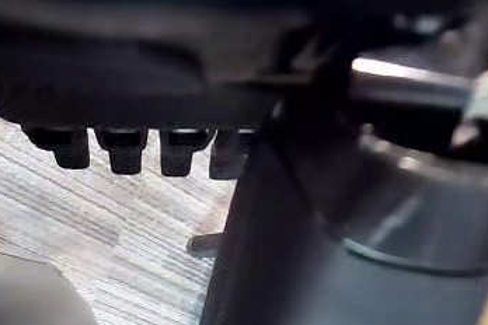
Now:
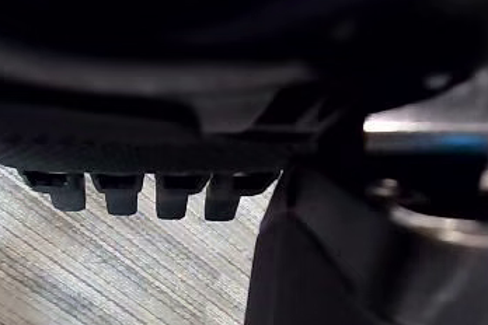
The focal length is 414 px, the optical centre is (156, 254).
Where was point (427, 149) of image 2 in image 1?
on the gripper
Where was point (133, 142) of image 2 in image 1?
on the gripper
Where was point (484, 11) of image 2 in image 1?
on the gripper
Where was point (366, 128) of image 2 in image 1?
moved
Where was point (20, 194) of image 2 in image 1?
out of view
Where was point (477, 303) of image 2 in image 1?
on the gripper
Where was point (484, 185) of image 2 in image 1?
on the gripper
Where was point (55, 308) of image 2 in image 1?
out of view
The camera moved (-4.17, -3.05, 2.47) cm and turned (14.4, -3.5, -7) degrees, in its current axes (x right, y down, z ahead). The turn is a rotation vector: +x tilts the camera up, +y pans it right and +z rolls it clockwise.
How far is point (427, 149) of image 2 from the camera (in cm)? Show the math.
In image 1: it moves with the camera, so can't triangulate
Depth by eye ≈ 4.6 cm
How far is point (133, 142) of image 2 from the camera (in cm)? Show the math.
In image 1: it moves with the camera, so can't triangulate
Depth by eye ≈ 6.0 cm
